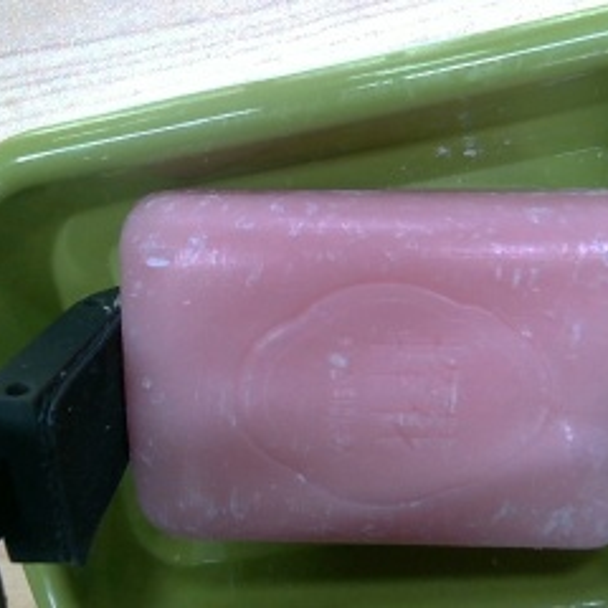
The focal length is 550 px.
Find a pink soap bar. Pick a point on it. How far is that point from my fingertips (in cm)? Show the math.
Where the fingertips would meet: pixel (368, 314), depth ≈ 11.2 cm
Pink soap bar: pixel (396, 345), depth ≈ 6.9 cm
Ahead = object depth - fingertip depth = 6.9 - 11.2 = -4.3 cm
Right of the fingertips ≈ 0.0 cm
Down from the fingertips ≈ 0.3 cm
Total distance = √(ahead² + right² + down²) = √((-4.3)² + 0.0² + 0.3²) = 4.3 cm
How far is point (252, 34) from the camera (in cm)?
10.4
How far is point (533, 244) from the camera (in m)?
0.06
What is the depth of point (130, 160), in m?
0.07
